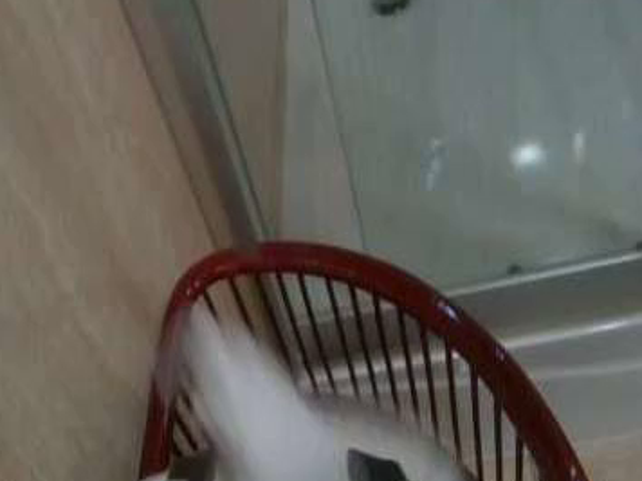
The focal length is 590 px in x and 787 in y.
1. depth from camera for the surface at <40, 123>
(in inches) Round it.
11in
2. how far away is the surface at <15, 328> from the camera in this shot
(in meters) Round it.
0.24m
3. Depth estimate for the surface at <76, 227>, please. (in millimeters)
296mm
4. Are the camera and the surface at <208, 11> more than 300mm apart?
yes
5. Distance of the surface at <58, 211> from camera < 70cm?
yes
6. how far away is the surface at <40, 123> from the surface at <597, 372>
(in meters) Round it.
0.54m
